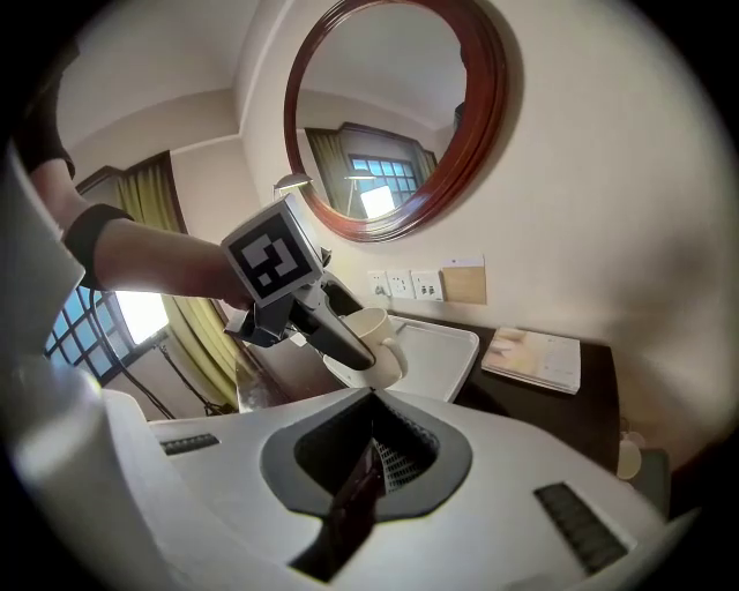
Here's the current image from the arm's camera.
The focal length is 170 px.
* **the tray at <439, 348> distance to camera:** 35cm
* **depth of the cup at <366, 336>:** 19cm
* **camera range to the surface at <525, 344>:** 26cm
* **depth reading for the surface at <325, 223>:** 63cm
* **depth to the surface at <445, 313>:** 46cm
